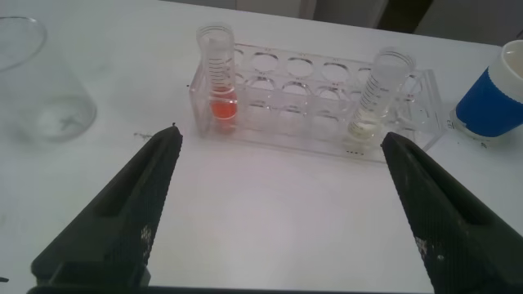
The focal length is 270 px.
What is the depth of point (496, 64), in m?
0.263
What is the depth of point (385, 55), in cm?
20.6
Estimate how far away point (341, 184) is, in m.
0.277
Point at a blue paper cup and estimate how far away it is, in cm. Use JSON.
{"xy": [487, 113], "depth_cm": 28.3}
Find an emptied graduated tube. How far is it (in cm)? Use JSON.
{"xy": [215, 36], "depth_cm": 22.3}
